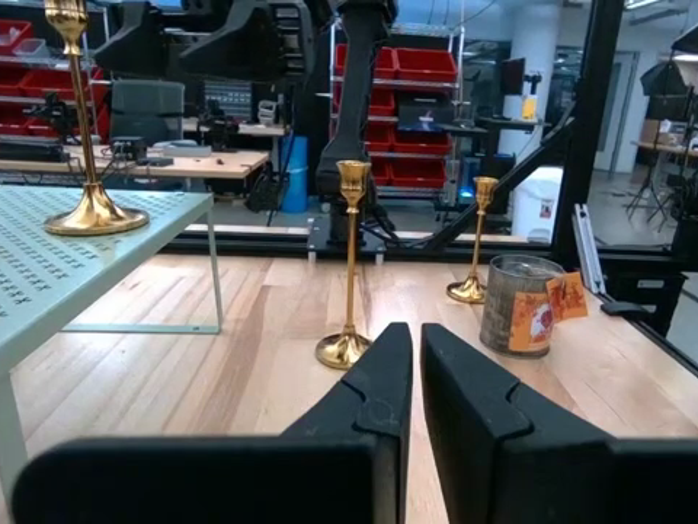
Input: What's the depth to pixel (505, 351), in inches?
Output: 19.1
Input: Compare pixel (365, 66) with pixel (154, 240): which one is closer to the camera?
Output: pixel (154, 240)
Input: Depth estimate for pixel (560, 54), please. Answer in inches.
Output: 140.8
